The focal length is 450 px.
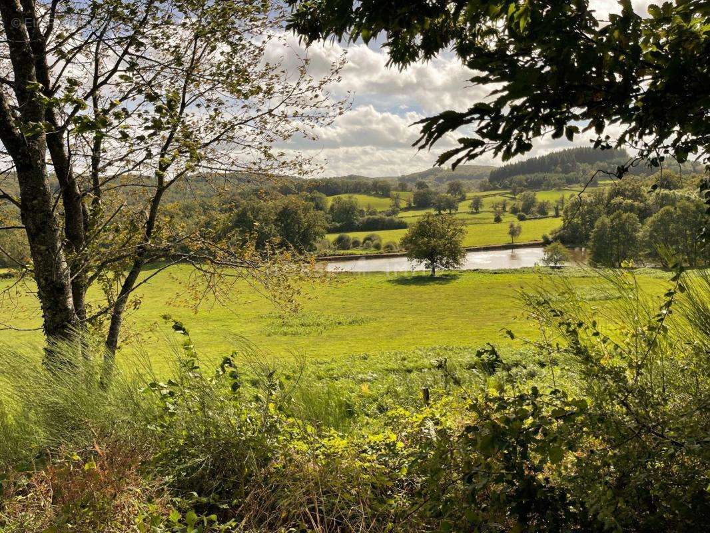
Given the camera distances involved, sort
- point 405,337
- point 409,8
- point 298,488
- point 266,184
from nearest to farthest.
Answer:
point 409,8 < point 298,488 < point 266,184 < point 405,337

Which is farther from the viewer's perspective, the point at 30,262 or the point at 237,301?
the point at 237,301

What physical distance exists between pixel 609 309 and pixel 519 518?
2.94m

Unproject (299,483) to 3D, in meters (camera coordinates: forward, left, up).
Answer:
(3.24, 0.40, -1.56)

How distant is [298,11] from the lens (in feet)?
9.87

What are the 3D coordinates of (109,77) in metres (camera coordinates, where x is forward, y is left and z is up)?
(7.00, 3.82, 2.94)

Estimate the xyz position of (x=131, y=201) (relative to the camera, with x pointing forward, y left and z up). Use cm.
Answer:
(848, 421, 122)

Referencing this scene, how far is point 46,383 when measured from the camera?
421cm

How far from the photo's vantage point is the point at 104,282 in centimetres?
798

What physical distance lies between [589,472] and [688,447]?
58cm

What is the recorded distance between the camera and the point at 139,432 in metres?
3.79

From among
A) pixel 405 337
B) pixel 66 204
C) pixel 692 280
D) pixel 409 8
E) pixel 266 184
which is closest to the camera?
pixel 409 8

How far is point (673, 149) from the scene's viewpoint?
261 cm

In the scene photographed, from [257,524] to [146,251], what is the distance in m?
5.86

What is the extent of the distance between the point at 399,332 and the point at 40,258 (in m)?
25.4

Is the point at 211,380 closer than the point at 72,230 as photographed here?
Yes

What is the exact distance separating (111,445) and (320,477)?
1.63 meters

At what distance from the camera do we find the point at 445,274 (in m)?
55.7

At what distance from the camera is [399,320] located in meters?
34.1

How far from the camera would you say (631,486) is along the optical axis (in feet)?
7.27

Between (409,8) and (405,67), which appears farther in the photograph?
(405,67)

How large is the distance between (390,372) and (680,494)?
1347 cm

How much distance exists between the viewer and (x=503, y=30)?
9.21 ft
